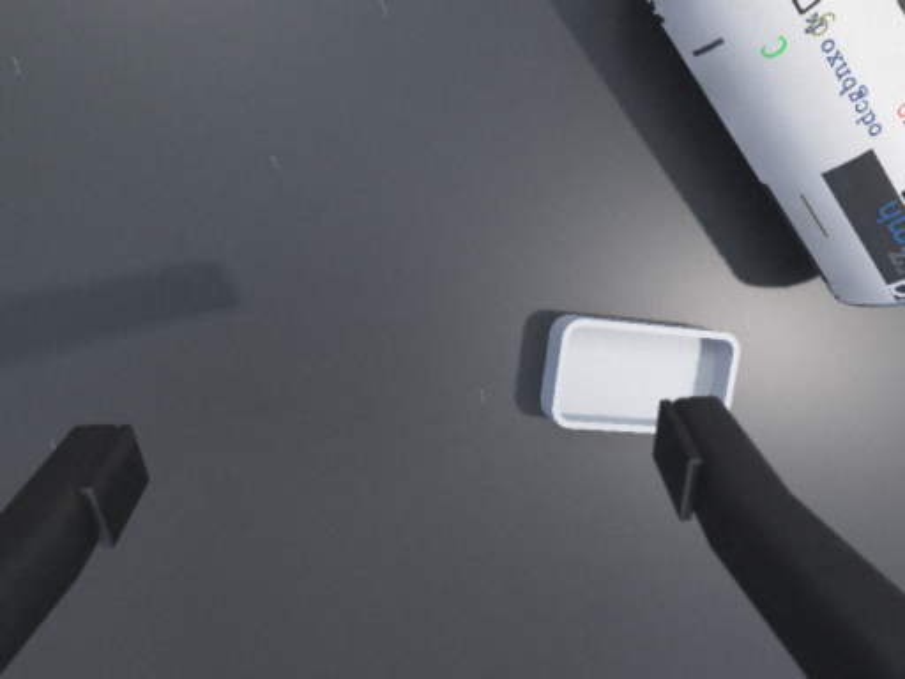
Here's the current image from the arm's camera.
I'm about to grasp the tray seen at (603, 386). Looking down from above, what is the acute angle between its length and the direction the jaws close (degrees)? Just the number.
10
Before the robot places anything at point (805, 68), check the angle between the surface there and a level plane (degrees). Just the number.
38
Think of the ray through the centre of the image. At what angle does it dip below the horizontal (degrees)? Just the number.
74
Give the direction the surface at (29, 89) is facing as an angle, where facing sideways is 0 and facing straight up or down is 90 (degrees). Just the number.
90
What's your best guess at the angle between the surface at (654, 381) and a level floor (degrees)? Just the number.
0
